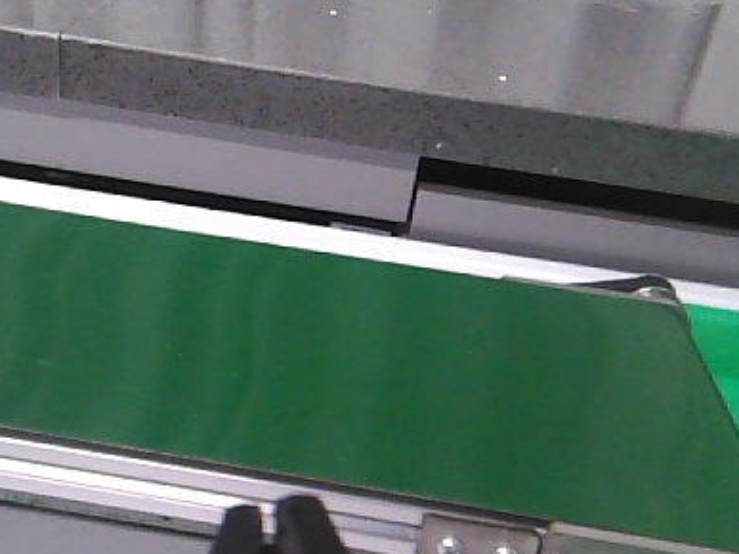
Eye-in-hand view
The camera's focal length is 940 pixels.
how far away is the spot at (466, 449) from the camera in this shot ~0.299 m
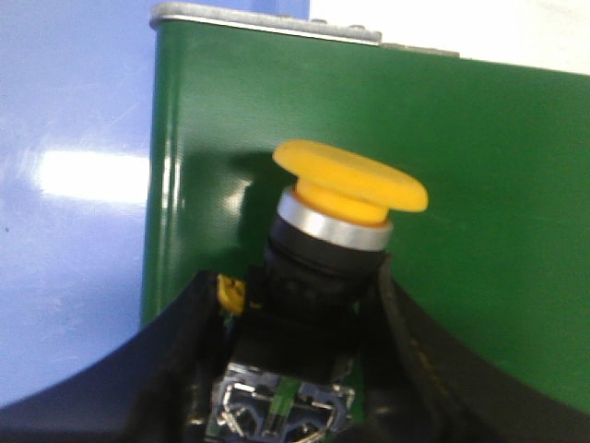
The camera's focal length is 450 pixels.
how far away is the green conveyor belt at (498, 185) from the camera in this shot ~0.179 m
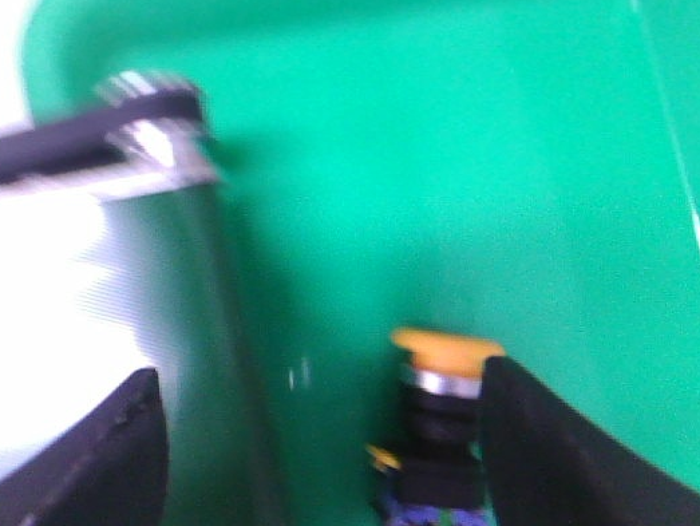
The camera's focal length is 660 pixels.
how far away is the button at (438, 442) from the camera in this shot ~0.217 m
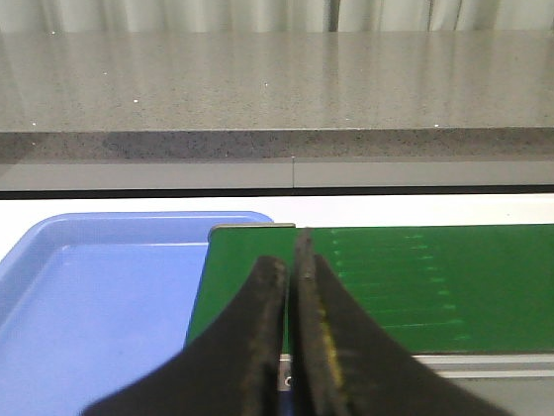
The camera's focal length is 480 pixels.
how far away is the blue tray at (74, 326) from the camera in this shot ~0.448 m
